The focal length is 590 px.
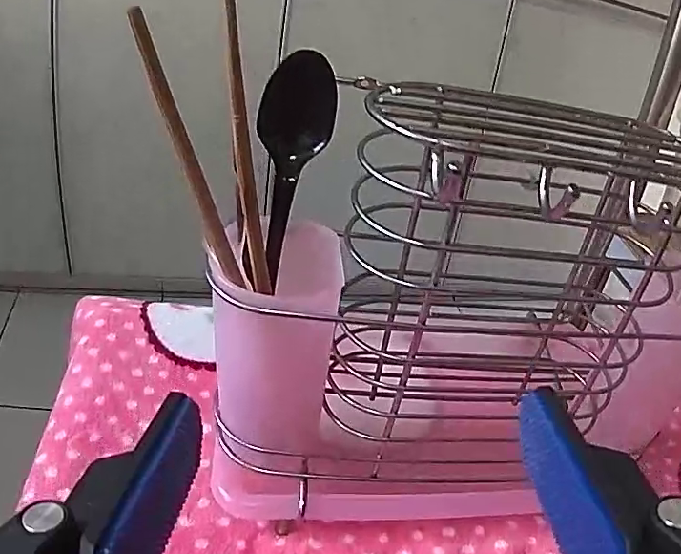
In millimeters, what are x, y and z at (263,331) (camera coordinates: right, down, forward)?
(-33, 23, 248)

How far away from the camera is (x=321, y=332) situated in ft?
0.84

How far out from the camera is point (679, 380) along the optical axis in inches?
11.18

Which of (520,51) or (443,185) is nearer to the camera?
(443,185)

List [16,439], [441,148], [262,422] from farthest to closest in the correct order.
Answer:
[16,439], [262,422], [441,148]

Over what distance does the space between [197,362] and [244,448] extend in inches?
4.89

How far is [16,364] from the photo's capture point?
100.0 centimetres

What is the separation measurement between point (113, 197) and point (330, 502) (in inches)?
35.61

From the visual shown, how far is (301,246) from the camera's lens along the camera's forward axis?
278 mm

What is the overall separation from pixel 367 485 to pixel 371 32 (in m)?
0.83

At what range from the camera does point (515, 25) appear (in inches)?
38.38

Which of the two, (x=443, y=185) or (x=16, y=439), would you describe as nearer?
(x=443, y=185)

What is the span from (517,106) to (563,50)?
930mm

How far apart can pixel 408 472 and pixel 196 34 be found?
0.83 m

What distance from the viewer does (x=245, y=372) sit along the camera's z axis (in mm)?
269

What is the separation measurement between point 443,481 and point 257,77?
82.2 cm

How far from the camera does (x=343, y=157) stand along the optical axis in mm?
1089

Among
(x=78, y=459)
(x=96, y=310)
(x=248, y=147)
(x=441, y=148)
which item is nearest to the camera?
(x=441, y=148)

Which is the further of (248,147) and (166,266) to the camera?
(166,266)

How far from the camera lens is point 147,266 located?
116.9 cm

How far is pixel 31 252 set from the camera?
43.31 inches

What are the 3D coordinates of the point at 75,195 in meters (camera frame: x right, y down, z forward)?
(-0.510, -0.152, 1.041)

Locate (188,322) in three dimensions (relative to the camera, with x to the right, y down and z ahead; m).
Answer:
(-0.117, 0.035, 0.443)
